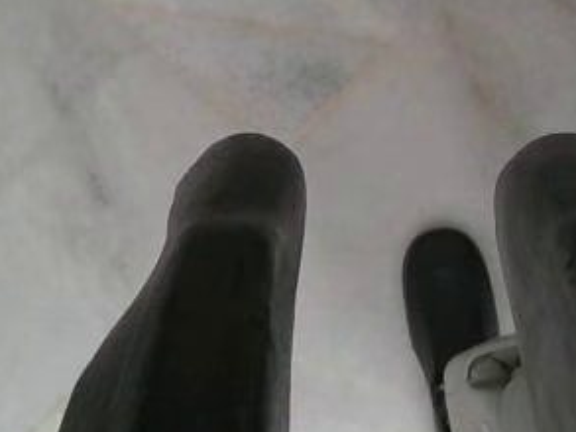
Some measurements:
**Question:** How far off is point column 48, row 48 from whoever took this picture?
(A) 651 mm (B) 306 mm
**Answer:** A

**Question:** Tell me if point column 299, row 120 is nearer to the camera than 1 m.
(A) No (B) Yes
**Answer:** B

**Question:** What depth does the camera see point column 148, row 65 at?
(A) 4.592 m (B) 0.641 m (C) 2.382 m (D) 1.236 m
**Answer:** B

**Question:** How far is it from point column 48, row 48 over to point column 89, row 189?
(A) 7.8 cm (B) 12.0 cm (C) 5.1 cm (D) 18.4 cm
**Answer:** B

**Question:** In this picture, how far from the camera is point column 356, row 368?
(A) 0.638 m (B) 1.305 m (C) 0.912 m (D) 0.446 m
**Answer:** A

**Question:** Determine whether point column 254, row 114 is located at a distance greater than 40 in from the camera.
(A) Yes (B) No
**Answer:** B

